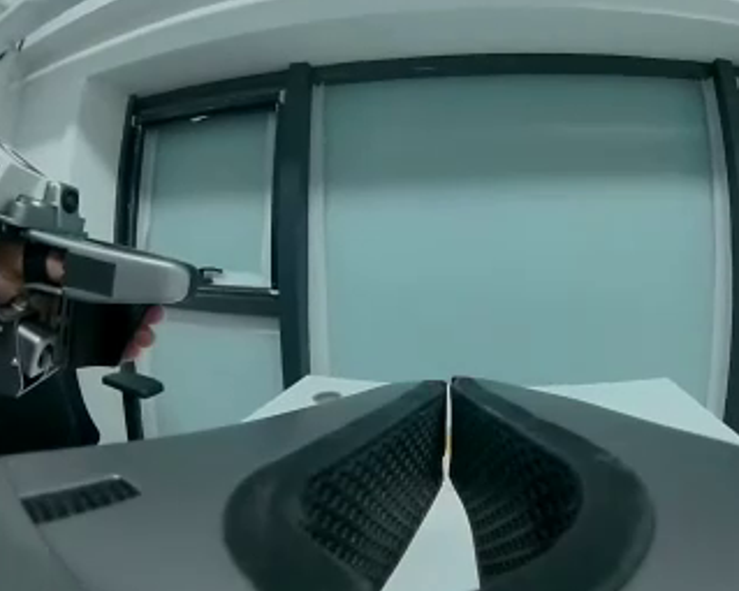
- camera to the spot at (x=341, y=385) distance pls
A) 497 millimetres B) 919 millimetres
- B
- Looking at this photo, what's the depth of the spot at (x=737, y=390)?
A) 2789 millimetres B) 920 millimetres C) 4856 millimetres D) 1602 millimetres
- B
- Give me the range from the camera to the spot at (x=422, y=126).
A) 1193 millimetres B) 750 millimetres
- A
- Where along the depth axis is the spot at (x=610, y=147), counting from the camera?
A) 386 millimetres B) 1619 millimetres C) 1004 millimetres D) 623 millimetres
- C
